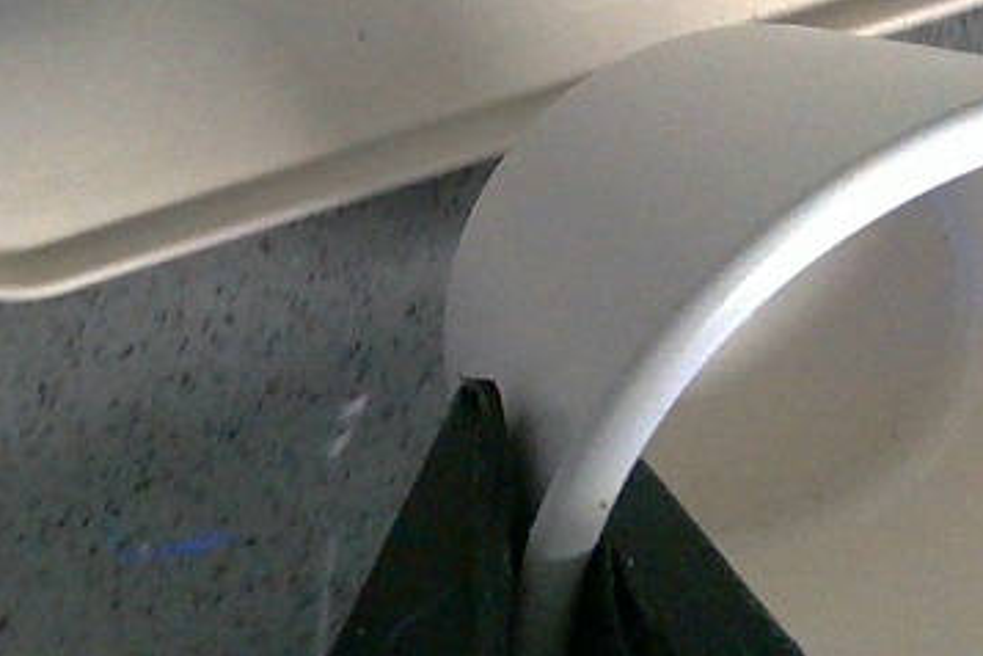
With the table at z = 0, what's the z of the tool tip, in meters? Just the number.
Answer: 0.137
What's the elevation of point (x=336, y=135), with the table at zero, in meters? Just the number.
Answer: 0.000
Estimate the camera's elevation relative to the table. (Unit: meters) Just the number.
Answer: 0.238
